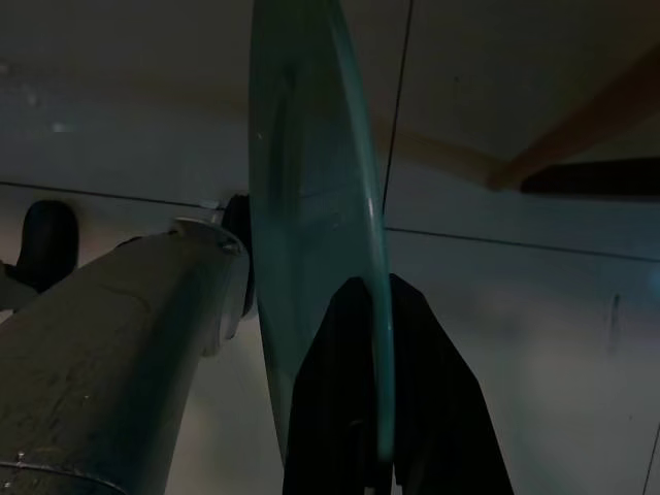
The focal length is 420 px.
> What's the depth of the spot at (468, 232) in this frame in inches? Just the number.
26.8
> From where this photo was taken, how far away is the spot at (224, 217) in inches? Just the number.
24.7
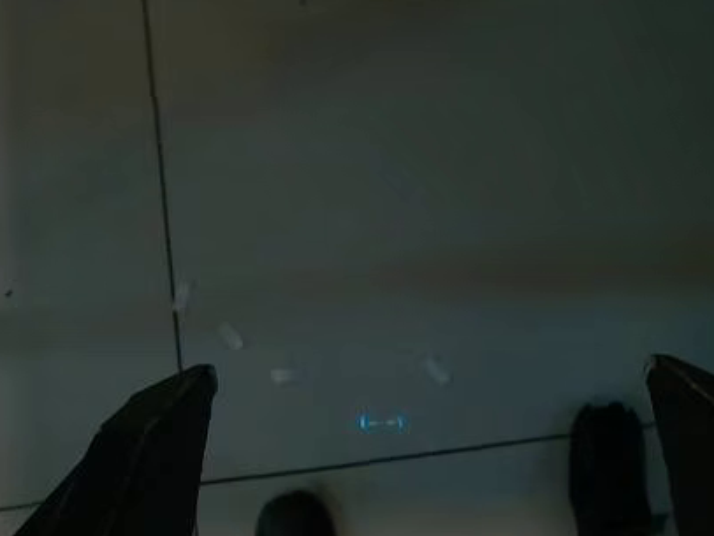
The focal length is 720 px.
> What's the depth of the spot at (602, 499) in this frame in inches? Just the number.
23.2
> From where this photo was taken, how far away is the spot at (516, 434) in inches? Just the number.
24.9
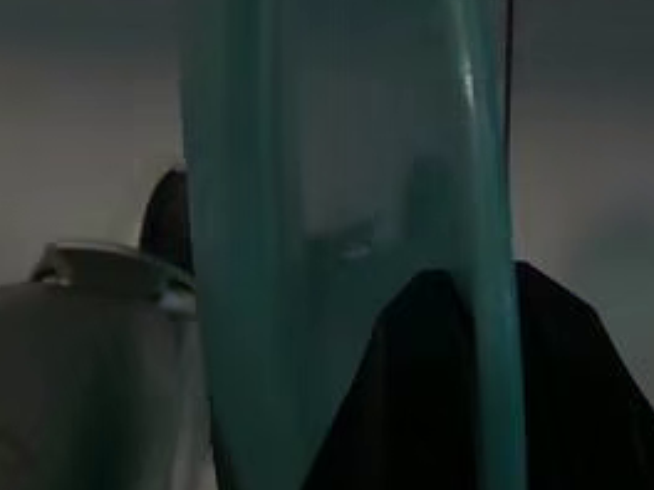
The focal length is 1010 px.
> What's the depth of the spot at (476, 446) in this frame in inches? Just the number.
3.0
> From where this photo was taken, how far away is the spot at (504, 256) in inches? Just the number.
3.0
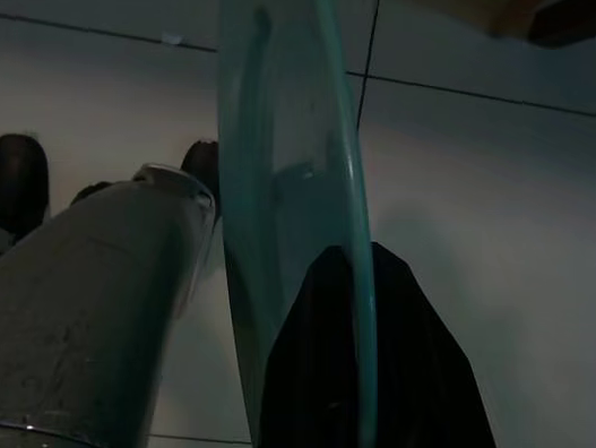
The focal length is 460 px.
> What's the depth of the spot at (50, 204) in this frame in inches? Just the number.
25.0
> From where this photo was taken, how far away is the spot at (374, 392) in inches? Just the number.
2.8
